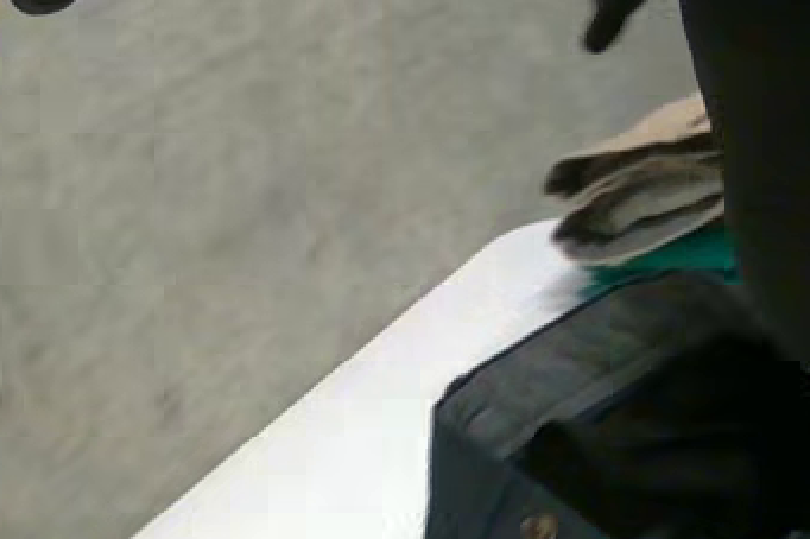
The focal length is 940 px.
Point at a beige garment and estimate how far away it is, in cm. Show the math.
Position in the image: (642, 188)
Endpoints: (614, 138), (663, 243)
Span in the image = sqrt((663 - 614)^2 + (243 - 138)^2) = 116 px
True span ≈ 7.9 cm
Distance = focal length * true span / span in the image = 940 * 7.9 / 116 = 64.0 cm
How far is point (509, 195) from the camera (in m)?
1.042
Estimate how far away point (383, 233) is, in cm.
93.2
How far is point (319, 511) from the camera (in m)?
0.622
